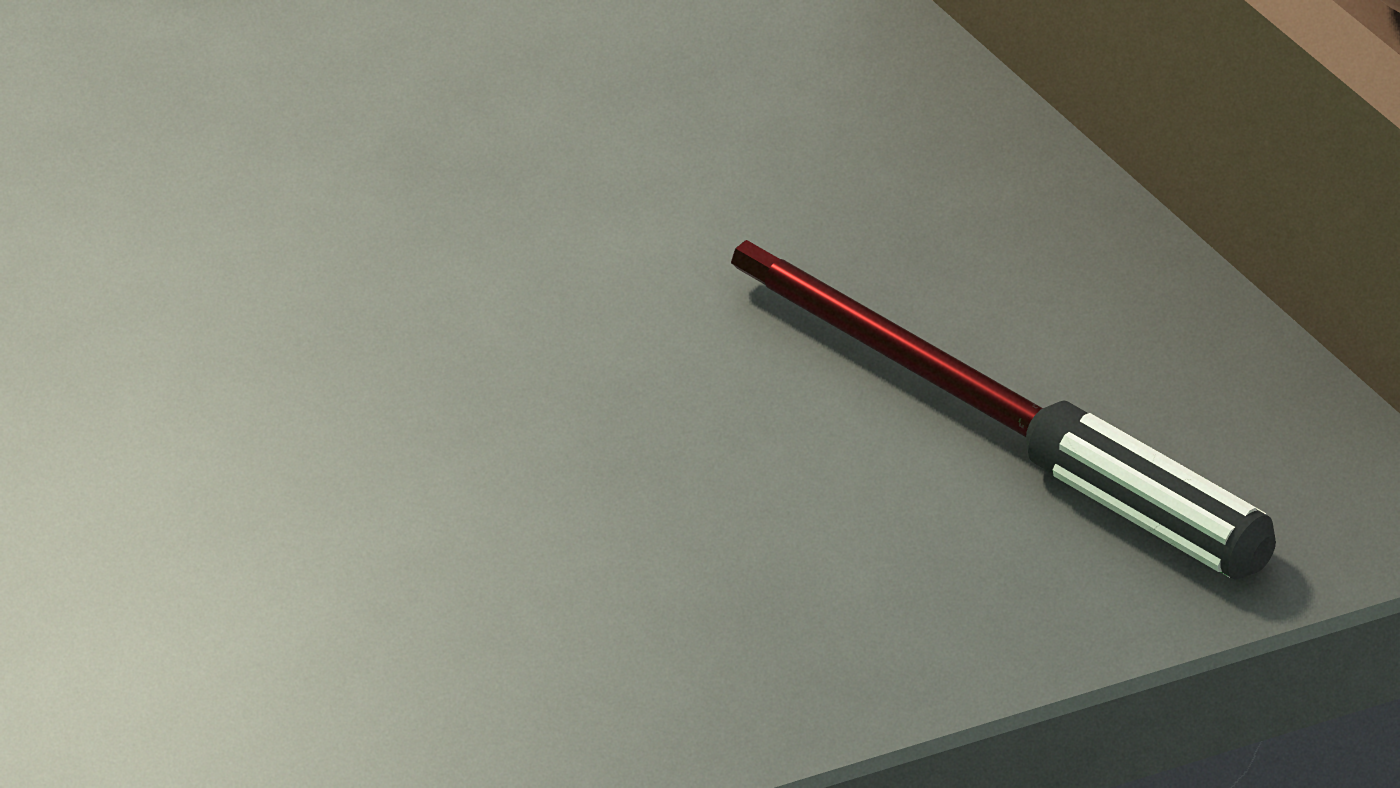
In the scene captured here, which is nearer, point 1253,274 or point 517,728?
point 517,728

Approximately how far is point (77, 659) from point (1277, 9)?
27.1 centimetres

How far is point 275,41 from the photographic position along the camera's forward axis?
1105mm

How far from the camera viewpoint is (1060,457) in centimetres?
98.3

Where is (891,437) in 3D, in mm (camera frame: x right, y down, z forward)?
(39, 9, 1005)

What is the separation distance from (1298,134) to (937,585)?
0.12 metres

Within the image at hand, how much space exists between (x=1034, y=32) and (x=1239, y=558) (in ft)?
0.51

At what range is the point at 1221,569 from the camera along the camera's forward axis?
38.01 inches

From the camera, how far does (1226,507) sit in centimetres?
96.5

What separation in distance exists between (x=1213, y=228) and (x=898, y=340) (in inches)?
2.96

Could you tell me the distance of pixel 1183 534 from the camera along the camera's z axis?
3.175 ft

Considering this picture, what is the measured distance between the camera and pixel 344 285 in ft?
3.44

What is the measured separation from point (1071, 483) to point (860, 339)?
60 millimetres

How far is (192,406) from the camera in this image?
1025 mm

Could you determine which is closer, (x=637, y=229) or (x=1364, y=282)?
(x=1364, y=282)

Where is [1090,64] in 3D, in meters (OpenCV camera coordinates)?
(0.083, -0.070, 1.048)

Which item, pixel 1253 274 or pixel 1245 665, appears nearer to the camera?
pixel 1245 665

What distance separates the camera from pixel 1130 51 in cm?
103.0

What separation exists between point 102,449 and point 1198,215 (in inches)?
9.23

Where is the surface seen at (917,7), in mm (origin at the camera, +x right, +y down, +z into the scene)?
(49, -86, 1099)

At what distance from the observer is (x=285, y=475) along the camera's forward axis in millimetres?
1009
